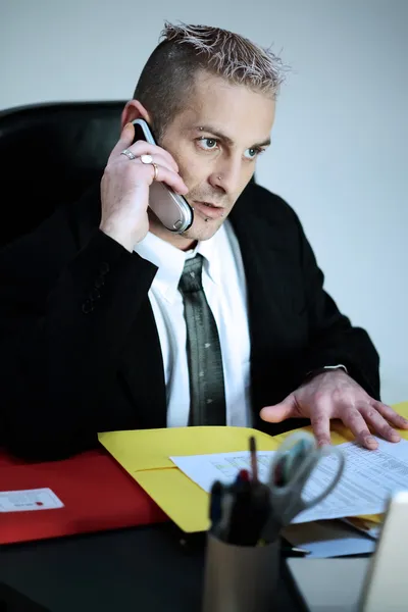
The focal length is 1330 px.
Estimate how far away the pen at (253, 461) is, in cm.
191.3
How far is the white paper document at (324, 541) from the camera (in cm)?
214.7
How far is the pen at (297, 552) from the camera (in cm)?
210.0
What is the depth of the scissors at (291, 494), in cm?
191.3
